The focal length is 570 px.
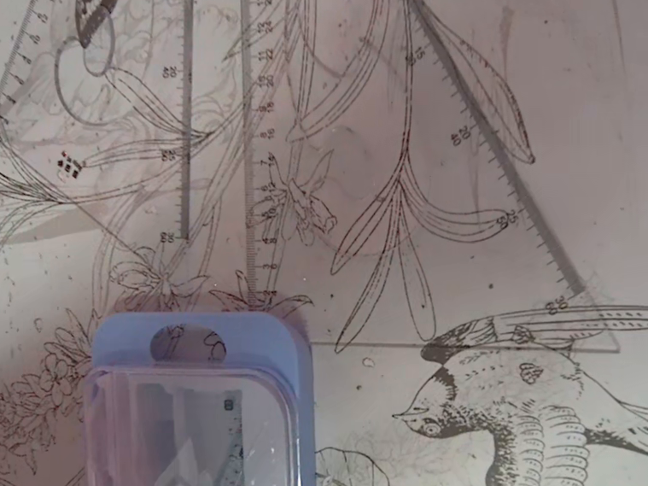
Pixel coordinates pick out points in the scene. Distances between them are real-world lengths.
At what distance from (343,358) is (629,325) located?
0.348ft

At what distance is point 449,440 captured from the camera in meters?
0.209

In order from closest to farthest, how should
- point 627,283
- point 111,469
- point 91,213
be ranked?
point 627,283, point 111,469, point 91,213

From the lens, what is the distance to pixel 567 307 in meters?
0.196

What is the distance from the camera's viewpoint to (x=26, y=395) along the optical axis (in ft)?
0.970

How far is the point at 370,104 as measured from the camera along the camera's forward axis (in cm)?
23.0

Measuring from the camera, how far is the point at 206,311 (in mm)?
256

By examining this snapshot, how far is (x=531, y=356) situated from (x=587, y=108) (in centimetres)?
8.2

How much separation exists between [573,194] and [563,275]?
0.026 metres

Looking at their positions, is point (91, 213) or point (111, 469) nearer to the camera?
point (111, 469)

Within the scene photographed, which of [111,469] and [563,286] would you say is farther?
[111,469]

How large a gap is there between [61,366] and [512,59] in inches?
9.49

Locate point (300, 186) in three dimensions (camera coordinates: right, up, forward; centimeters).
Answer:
(-0.9, 2.0, 24.0)

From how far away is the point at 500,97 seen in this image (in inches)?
8.26

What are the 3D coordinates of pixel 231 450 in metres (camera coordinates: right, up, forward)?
(-0.037, -0.078, 0.226)

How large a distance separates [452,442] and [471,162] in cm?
9.7

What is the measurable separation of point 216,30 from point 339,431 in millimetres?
165

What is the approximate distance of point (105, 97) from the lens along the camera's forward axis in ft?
0.927

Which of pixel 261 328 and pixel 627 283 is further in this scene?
pixel 261 328

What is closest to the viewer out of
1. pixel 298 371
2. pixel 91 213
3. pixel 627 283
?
pixel 627 283

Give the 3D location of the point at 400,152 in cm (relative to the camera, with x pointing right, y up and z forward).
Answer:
(3.0, 3.1, 22.4)

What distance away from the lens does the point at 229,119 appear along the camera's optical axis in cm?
25.5

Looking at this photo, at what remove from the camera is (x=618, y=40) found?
195mm
